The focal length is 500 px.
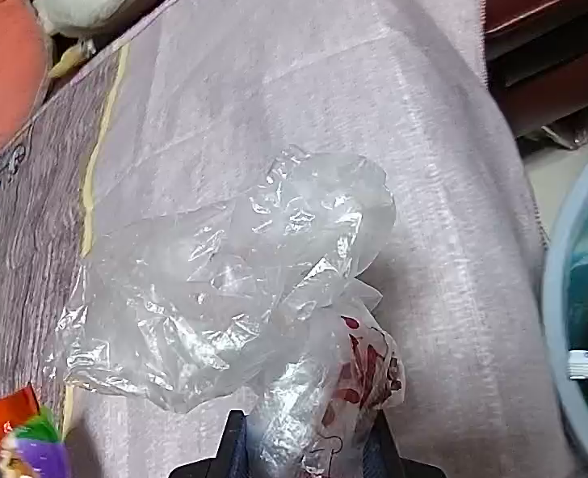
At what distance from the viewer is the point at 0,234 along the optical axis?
1.659ft

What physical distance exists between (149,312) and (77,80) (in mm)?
531

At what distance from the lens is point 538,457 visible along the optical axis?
0.148 meters

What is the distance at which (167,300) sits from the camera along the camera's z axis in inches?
4.79

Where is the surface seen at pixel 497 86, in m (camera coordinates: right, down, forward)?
(0.242, -0.190, 0.545)

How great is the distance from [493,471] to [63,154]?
47.9 centimetres

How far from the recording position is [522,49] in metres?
0.495

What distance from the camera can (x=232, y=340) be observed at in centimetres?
11.2

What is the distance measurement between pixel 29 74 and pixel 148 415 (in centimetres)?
81.8

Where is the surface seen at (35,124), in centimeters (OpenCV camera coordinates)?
(-33.1, -15.7, 57.0)

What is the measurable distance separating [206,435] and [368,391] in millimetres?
139

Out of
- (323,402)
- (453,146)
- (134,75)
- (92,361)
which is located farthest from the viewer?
(134,75)

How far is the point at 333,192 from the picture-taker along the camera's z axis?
12.1cm

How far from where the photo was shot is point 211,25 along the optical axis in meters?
0.403

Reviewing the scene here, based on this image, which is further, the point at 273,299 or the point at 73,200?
the point at 73,200

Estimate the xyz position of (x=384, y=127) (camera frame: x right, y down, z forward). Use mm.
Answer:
(45, -56, 242)

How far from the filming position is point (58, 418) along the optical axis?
0.970ft

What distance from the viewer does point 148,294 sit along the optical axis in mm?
124

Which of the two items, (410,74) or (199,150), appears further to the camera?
(199,150)

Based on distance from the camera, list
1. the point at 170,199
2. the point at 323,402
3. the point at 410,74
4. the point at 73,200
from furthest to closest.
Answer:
the point at 73,200 → the point at 170,199 → the point at 410,74 → the point at 323,402

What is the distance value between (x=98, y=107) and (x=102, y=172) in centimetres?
11.7

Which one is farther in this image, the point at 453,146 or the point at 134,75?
the point at 134,75

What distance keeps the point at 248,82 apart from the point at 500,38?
293 mm
